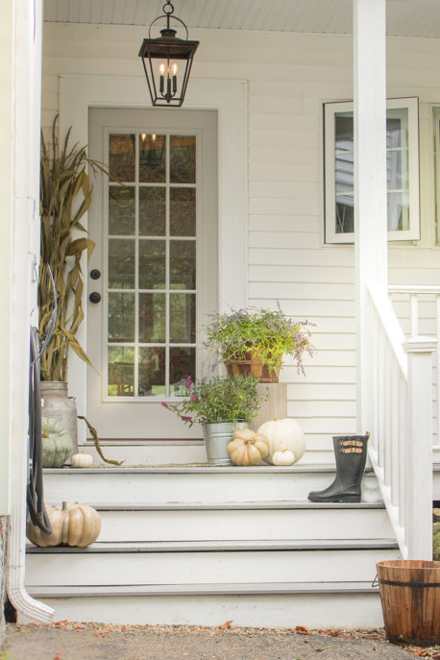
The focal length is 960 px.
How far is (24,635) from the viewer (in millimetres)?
3270

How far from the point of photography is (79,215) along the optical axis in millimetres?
5950

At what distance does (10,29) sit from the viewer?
10.5ft

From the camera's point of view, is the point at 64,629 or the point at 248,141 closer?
the point at 64,629

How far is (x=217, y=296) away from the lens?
20.3ft

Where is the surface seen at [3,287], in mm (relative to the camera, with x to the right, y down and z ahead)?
(-704, -137, 3152)

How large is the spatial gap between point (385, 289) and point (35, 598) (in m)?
2.32

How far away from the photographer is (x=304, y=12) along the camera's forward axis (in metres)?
5.87

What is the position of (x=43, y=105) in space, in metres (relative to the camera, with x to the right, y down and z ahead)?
(-1.10, -1.40, 6.08)

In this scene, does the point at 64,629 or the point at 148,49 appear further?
the point at 148,49

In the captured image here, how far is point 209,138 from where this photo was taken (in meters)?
6.28

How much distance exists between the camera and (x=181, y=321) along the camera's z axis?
620 cm

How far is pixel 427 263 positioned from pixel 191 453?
198cm

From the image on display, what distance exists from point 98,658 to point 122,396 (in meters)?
3.08

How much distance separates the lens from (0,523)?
3183mm

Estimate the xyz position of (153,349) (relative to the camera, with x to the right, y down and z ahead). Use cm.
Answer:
(-43, 12, 616)

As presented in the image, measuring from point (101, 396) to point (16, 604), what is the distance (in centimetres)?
276

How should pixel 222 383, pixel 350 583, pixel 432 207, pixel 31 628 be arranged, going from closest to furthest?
pixel 31 628 → pixel 350 583 → pixel 222 383 → pixel 432 207

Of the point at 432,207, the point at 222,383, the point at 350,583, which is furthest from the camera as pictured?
the point at 432,207

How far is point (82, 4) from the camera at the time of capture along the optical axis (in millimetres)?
5779

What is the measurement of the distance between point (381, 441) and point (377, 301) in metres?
0.69

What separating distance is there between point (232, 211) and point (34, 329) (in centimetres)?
249
